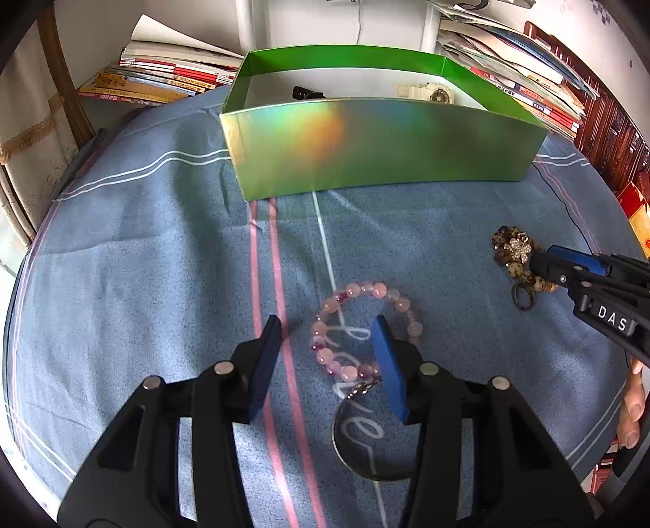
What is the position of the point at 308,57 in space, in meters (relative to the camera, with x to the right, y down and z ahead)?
(-0.021, -0.244, 0.231)

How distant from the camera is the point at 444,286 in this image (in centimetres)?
13.9

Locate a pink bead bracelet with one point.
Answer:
(366, 325)

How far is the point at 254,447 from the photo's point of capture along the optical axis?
9.1 centimetres

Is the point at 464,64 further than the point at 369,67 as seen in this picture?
Yes

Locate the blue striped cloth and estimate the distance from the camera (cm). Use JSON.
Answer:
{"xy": [163, 252], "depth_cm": 15.0}

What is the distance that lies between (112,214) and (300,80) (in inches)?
10.41

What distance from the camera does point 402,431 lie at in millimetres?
97

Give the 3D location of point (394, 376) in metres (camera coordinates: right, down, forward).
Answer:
(0.024, 0.042, 0.079)

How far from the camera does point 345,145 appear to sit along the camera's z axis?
14.5 cm

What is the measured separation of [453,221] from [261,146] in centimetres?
14.2

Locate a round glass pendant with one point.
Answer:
[366, 443]

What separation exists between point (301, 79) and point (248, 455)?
0.361 metres

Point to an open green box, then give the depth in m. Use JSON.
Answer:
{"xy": [366, 154], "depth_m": 0.154}

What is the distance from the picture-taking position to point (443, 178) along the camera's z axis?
0.184 metres

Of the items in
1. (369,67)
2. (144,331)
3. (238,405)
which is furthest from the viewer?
(369,67)

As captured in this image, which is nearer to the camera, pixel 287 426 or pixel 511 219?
pixel 287 426

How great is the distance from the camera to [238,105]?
155 millimetres

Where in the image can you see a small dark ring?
[524, 297]

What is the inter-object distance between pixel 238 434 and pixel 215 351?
46 mm

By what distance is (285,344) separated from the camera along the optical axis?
0.401ft

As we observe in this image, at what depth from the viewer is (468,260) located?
0.149 meters
